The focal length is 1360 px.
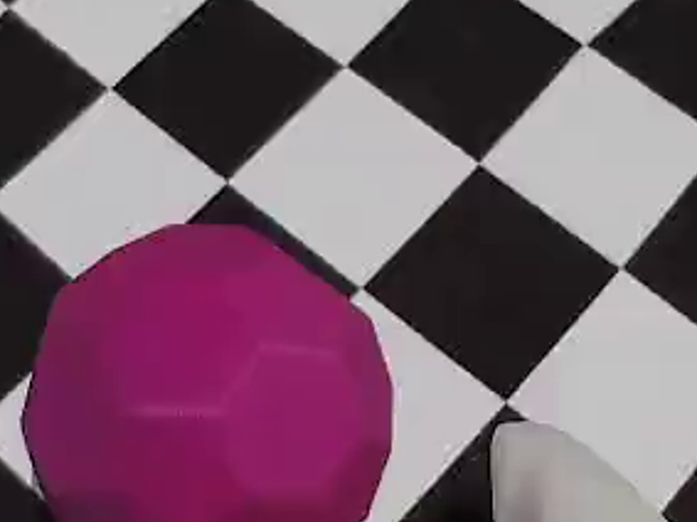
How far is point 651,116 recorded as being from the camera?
0.154m

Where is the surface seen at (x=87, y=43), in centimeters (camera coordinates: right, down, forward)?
(-3.2, -2.7, 16.3)

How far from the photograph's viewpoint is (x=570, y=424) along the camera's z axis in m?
0.138

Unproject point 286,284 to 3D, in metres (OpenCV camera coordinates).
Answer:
(-0.005, 0.002, 0.115)

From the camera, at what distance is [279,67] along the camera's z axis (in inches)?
6.27

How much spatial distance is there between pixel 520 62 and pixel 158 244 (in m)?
0.059

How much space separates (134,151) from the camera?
0.510 ft

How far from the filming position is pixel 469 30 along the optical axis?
16.1cm

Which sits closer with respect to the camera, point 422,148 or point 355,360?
point 355,360

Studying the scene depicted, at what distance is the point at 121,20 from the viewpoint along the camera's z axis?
16.4 cm

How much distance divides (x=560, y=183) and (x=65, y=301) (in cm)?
6.0

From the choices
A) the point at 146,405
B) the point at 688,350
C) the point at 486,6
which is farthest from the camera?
the point at 486,6

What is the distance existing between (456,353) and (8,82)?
0.064 meters

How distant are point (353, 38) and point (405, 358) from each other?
0.042 metres

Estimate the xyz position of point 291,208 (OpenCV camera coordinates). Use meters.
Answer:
(-0.006, -0.006, 0.151)

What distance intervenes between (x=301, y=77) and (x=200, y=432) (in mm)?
63

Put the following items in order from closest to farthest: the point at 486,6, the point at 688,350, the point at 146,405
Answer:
the point at 146,405 < the point at 688,350 < the point at 486,6

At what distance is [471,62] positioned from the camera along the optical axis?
15.9 centimetres

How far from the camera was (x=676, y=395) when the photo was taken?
0.455 feet

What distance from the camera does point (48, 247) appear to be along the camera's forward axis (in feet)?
0.493

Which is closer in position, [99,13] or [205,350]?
[205,350]

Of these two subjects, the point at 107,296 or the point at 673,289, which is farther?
the point at 673,289
